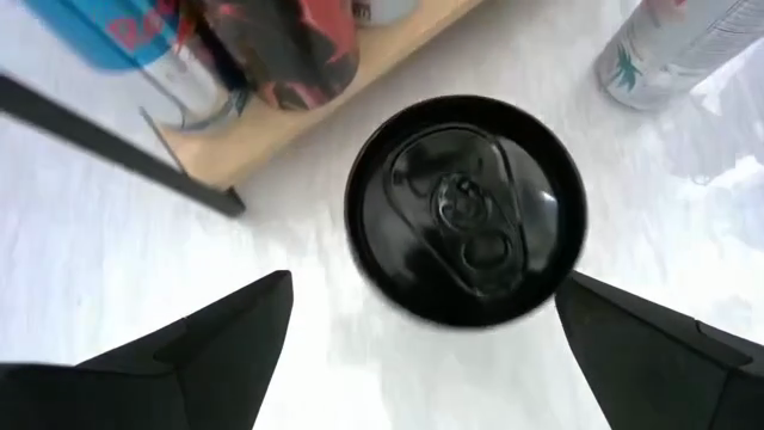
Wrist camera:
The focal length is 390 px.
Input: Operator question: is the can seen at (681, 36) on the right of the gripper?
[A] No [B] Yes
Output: [B] Yes
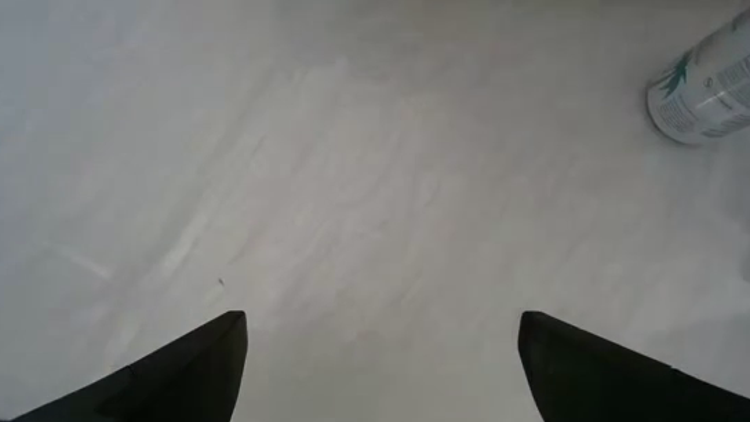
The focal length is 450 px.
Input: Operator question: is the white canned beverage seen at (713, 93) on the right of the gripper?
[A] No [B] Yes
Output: [B] Yes
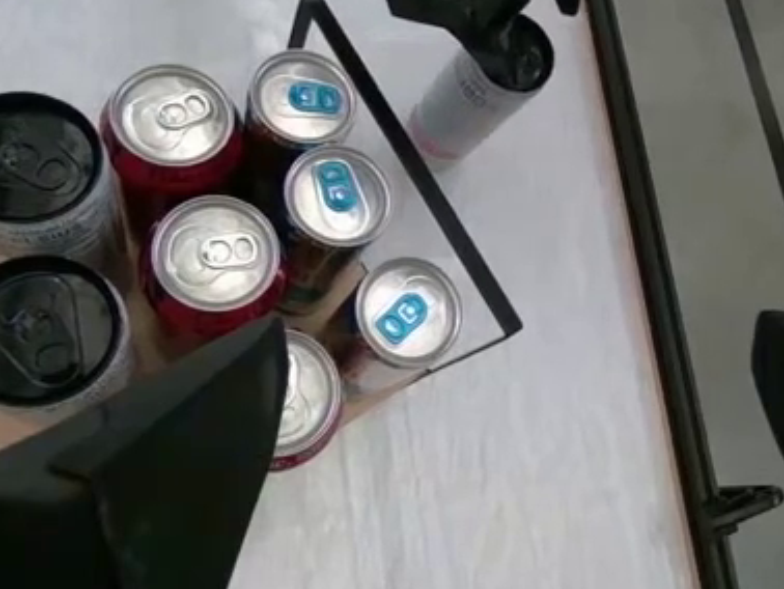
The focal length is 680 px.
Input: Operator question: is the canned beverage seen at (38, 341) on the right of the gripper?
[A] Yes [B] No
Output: [B] No
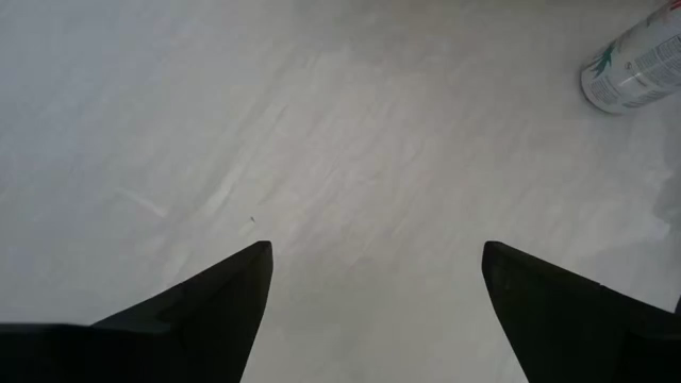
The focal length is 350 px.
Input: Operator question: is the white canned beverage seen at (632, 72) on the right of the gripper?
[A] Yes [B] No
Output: [A] Yes
